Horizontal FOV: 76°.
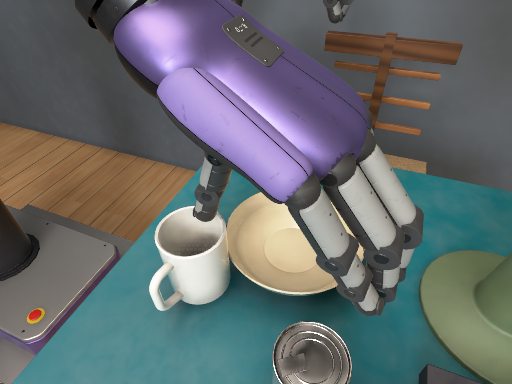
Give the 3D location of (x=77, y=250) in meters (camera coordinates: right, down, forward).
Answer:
(-0.621, 0.204, 1.142)

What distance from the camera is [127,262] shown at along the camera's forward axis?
1.620ft

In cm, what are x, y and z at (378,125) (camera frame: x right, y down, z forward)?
(40.4, -21.9, 108.2)

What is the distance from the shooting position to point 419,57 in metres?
0.906

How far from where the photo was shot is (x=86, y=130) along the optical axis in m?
2.075

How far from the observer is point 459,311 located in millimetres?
408

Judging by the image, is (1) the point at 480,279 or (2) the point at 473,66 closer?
(1) the point at 480,279

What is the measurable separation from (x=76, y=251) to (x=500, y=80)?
1.530m

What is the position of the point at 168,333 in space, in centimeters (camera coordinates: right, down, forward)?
(-11.0, 17.7, 41.1)

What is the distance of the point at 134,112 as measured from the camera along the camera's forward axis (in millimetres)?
1808

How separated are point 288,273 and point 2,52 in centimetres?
230.5

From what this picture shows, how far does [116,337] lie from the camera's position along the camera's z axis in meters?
0.408

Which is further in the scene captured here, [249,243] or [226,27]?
[249,243]

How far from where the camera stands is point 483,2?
96.3 cm

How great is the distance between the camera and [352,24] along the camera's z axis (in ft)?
3.706

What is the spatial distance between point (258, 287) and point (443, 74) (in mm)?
1062

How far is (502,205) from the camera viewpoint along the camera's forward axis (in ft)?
1.861

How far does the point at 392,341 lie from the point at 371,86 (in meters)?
1.053

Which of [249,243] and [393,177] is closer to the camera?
[393,177]

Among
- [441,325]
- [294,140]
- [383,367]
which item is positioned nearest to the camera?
[294,140]

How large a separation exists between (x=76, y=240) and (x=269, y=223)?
36.77 inches

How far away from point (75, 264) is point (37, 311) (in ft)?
0.581

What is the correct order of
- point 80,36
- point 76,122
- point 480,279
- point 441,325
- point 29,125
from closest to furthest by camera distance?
1. point 441,325
2. point 480,279
3. point 80,36
4. point 76,122
5. point 29,125
